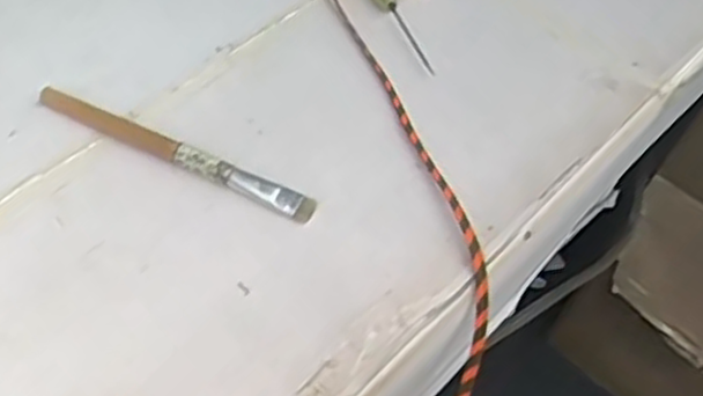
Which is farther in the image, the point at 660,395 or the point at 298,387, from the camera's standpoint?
the point at 660,395

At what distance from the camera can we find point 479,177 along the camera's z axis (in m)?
0.390

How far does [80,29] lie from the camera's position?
410 millimetres

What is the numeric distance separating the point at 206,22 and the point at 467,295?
0.189m

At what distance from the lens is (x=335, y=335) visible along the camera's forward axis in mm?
321

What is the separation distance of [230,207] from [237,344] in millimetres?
60

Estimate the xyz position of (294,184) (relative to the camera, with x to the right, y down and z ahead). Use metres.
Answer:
(-0.024, -0.006, 0.362)

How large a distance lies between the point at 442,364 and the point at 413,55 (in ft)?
0.480

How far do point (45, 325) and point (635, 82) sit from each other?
28.2 centimetres

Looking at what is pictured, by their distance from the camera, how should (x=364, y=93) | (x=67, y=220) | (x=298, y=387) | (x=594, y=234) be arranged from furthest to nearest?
(x=594, y=234) → (x=364, y=93) → (x=67, y=220) → (x=298, y=387)

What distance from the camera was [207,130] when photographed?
37.8cm

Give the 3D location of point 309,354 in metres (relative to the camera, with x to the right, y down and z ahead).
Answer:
(-0.015, 0.056, 0.315)

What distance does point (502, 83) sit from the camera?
40.8 centimetres

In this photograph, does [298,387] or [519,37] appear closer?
[298,387]

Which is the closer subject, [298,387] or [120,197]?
[298,387]

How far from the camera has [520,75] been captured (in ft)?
1.336

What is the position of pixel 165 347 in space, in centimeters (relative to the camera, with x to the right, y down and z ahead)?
(-6.6, 5.3, 31.1)

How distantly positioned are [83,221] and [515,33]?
21.9 cm

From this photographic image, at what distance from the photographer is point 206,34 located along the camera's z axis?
41.7 cm

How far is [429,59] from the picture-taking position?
1.353 feet

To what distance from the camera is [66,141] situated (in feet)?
1.194

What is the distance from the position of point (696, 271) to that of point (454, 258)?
24.14 inches

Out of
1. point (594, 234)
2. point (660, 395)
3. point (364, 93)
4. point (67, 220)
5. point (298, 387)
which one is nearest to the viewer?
point (298, 387)
